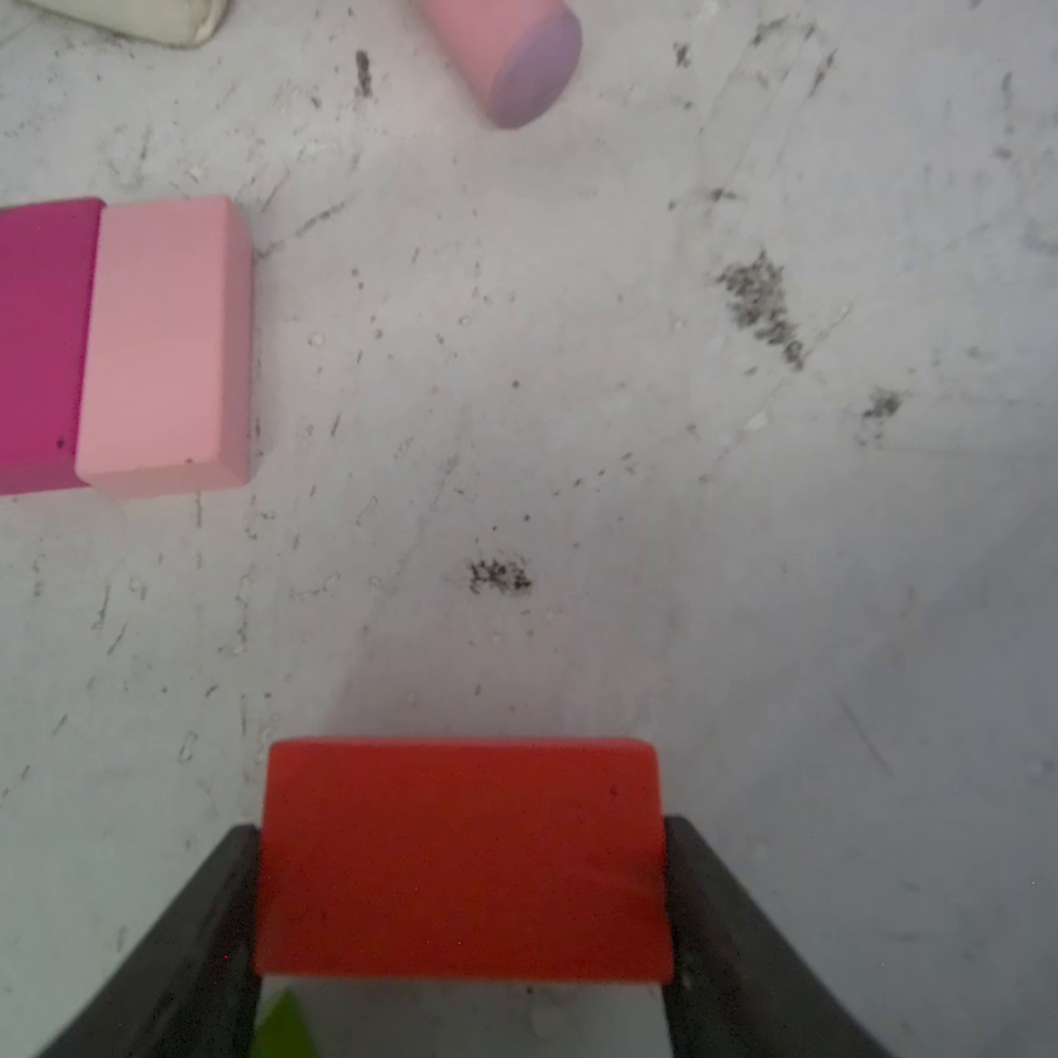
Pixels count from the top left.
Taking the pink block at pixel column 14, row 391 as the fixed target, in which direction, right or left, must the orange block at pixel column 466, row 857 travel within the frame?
Left

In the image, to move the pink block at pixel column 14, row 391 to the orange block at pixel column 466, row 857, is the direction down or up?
Down

